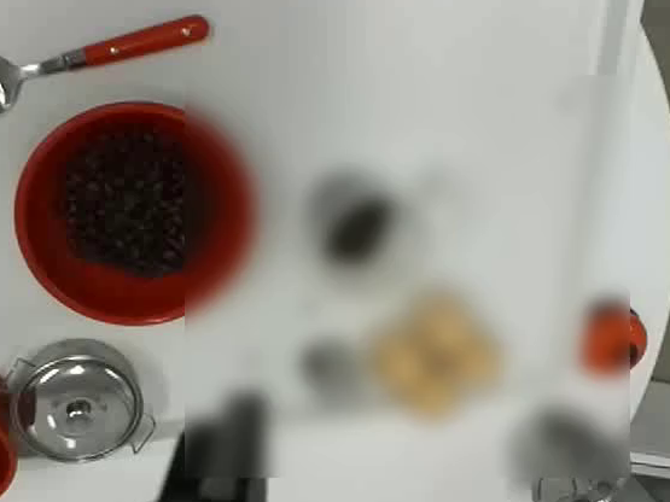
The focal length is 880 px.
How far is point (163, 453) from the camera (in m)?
0.77
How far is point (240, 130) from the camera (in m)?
0.66
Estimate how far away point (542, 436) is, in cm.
86.9
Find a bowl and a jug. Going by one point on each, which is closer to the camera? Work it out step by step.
Bowl: pixel (41, 199), depth: about 62.6 cm
Jug: pixel (357, 225), depth: about 71.4 cm
Comparison: 62.6 < 71.4
Answer: bowl
